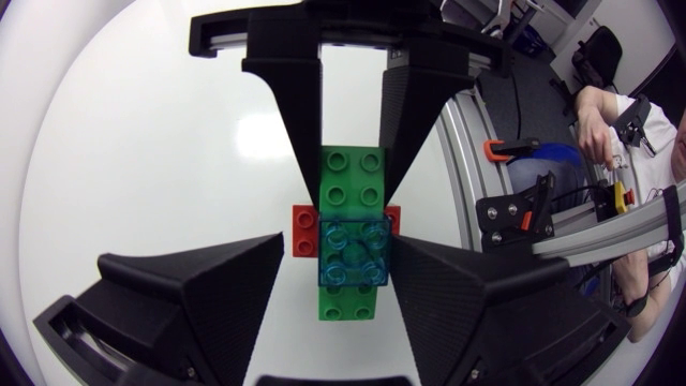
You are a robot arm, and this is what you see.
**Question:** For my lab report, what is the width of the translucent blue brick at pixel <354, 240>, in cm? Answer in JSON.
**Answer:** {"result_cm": 3.1}

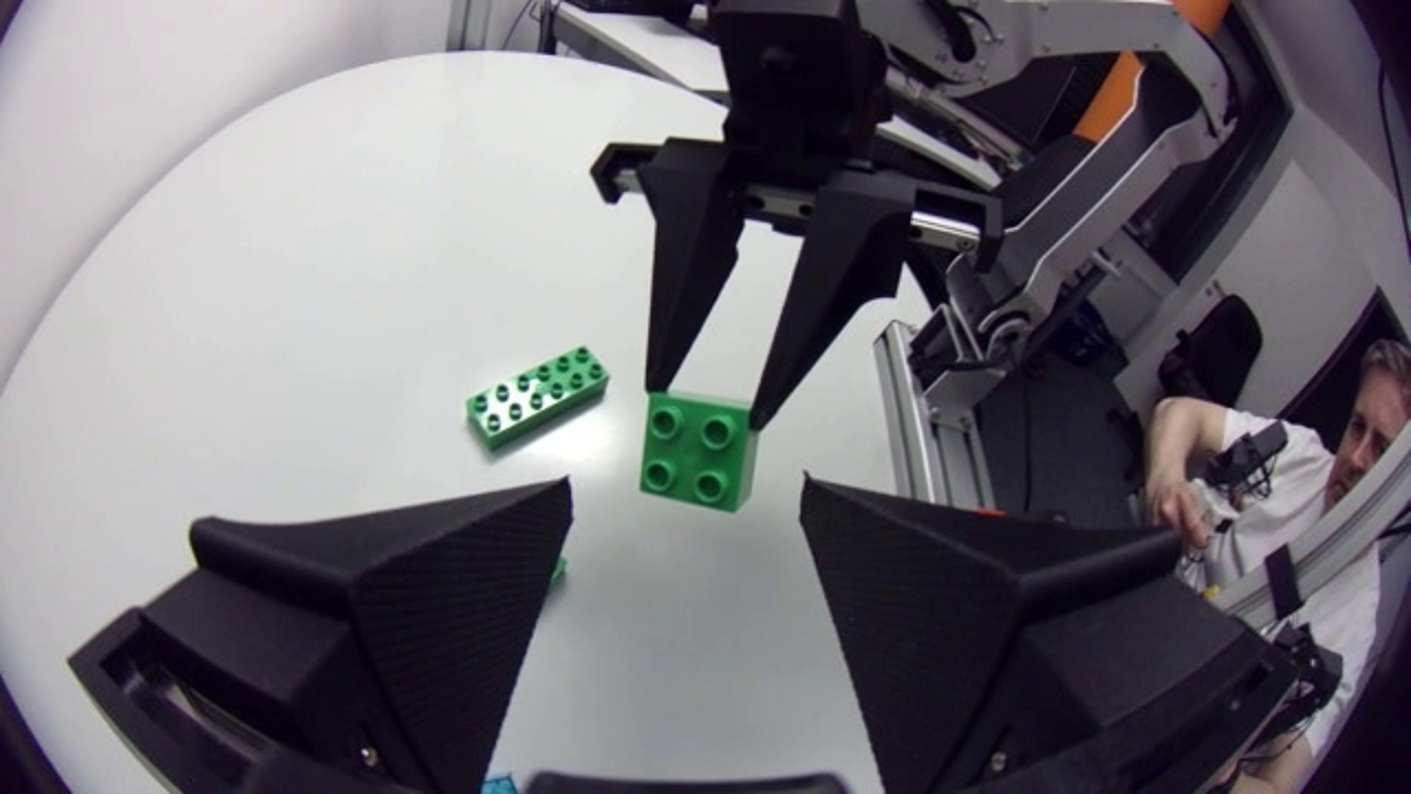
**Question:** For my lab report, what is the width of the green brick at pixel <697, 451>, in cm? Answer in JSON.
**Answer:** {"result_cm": 3.2}

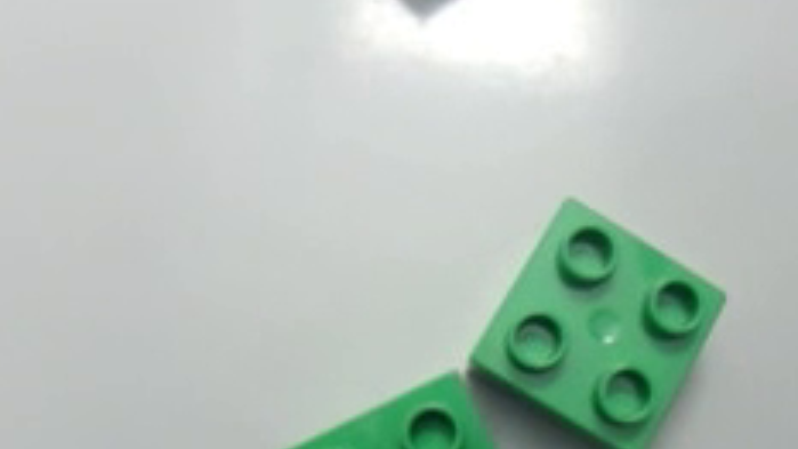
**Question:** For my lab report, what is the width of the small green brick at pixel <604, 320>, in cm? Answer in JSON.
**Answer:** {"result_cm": 3.0}

